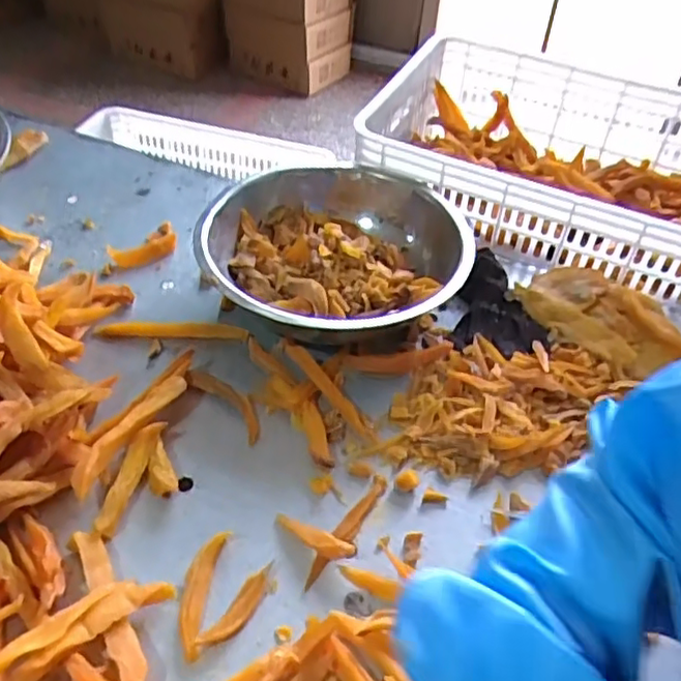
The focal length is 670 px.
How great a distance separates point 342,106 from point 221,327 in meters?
2.256

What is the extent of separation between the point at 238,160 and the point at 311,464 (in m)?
0.946

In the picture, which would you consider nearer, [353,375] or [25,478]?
[25,478]

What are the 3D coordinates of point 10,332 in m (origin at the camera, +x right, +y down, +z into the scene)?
(-0.283, -0.007, 0.575)

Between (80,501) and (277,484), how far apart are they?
0.170 metres

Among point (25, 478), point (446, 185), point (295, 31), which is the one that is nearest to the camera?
point (25, 478)

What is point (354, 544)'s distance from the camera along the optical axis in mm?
552

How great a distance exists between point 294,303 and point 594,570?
457 millimetres

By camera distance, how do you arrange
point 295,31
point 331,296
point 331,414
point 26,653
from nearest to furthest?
1. point 26,653
2. point 331,414
3. point 331,296
4. point 295,31

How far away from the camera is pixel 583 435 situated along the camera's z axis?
637mm

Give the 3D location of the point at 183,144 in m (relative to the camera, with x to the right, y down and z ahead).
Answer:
(-0.336, -0.420, 1.436)

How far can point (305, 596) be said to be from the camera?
532 millimetres

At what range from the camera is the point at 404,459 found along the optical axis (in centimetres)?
62.4

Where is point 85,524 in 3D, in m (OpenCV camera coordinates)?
(-0.220, 0.158, 0.578)

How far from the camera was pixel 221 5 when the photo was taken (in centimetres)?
255.7

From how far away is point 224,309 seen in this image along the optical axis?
0.738 m

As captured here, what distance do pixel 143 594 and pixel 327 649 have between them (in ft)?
0.476

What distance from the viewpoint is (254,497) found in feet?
1.955

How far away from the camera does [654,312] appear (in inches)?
30.97

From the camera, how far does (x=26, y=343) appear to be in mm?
581

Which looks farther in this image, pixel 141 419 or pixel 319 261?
pixel 319 261

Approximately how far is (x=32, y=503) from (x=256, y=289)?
31.7cm
